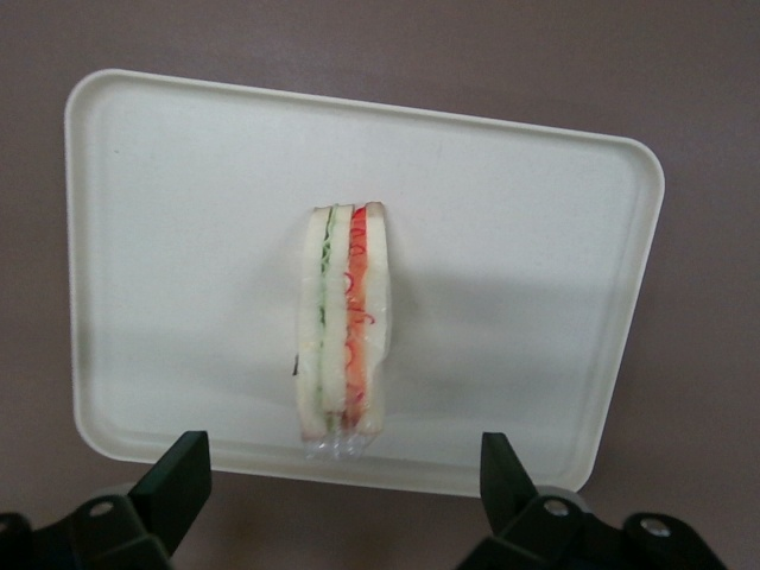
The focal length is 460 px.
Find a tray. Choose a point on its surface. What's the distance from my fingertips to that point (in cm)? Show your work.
Where the fingertips would meet: at (349, 438), depth ~ 16.3 cm
Tray: at (179, 236), depth ~ 30.8 cm
Forward = object depth - fingertip depth = 30.8 - 16.3 = 14.5 cm
Right of the fingertips ~ -12.4 cm
Down from the fingertips ~ -8.9 cm
Total distance = sqrt(forward**2 + right**2 + down**2) = sqrt(14.5**2 + (-12.4)**2 + (-8.9)**2) = 21.1 cm
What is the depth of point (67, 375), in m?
0.331
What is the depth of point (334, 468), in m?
0.348
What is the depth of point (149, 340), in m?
0.325
